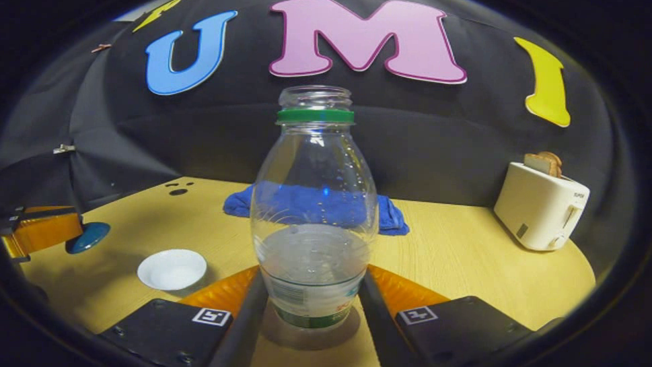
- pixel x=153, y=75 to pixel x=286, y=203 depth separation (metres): 0.25
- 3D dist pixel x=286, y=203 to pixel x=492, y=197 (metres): 0.58
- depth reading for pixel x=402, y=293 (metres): 0.10
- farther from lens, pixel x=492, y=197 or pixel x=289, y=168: pixel x=492, y=197
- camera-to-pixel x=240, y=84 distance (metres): 0.41
